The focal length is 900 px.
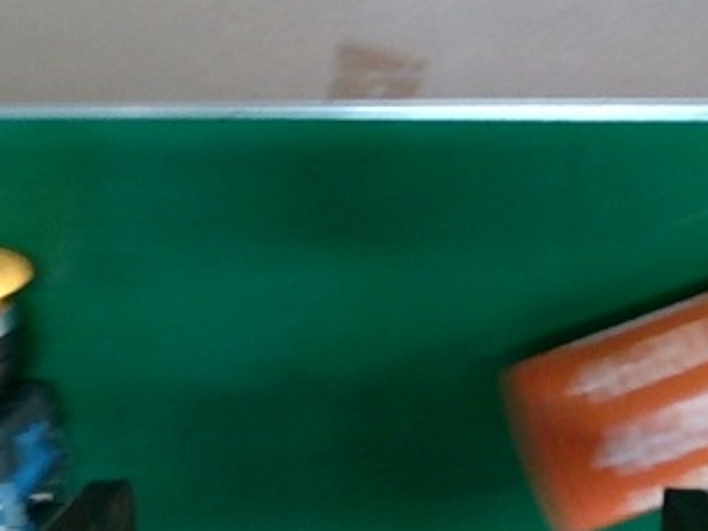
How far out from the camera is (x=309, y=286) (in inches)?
9.57

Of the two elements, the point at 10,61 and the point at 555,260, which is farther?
the point at 10,61

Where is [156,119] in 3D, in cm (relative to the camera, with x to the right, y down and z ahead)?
(-5.0, -3.8, 23.5)

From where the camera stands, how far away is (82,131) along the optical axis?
0.782ft

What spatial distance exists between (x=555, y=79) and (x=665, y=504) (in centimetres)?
17.8

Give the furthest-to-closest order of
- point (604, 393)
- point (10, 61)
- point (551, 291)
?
point (10, 61)
point (551, 291)
point (604, 393)

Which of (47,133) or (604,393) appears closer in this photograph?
(604,393)

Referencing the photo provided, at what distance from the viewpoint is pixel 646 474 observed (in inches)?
8.23

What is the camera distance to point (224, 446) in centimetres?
25.8

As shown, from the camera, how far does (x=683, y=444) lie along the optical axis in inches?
8.13

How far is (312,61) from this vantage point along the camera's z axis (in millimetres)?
296

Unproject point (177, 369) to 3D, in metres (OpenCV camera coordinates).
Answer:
(-0.047, 0.028, 0.254)

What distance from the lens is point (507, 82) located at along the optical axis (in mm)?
289

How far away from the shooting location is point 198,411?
25.6 cm

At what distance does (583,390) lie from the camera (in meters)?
0.216

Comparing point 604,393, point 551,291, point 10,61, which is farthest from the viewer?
point 10,61

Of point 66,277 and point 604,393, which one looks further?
point 66,277

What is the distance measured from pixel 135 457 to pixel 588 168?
0.147m

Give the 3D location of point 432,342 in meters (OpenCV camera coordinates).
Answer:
(0.022, 0.020, 0.243)

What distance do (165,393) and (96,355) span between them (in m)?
0.021

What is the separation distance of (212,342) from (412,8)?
0.124m

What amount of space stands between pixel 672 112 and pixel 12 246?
0.578ft
